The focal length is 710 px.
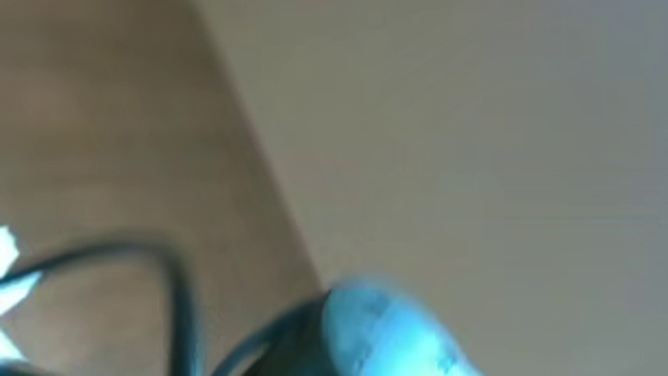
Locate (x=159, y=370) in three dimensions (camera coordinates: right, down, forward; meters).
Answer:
(-0.150, 0.158, 0.584)

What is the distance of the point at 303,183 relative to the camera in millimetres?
904

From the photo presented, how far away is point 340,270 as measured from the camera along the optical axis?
89.6cm

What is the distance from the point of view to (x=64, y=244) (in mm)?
551

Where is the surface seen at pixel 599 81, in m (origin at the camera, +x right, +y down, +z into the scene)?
(0.264, -0.105, 0.775)

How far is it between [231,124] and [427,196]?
0.251 m

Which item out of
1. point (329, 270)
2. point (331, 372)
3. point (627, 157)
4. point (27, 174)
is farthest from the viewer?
point (329, 270)

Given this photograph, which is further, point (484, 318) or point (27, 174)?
point (484, 318)

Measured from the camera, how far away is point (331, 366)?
0.598 feet

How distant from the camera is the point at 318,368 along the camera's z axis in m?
0.183

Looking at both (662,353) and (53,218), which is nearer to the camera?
(53,218)

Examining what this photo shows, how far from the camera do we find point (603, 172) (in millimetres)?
781

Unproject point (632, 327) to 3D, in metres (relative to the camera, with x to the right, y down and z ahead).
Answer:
(0.310, 0.149, 0.783)

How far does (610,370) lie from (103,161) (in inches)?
22.72

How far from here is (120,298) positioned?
579 mm

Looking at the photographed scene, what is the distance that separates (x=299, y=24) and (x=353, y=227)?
254 mm

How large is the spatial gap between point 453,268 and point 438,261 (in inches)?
0.74

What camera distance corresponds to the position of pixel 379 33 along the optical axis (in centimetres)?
85.0

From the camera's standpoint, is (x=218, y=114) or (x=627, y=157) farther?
(x=218, y=114)

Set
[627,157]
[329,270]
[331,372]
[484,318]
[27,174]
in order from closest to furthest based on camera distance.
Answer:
[331,372], [27,174], [627,157], [484,318], [329,270]

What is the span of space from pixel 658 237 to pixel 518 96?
7.94 inches

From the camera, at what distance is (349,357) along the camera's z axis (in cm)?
18.7

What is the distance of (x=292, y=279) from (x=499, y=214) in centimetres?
24.6
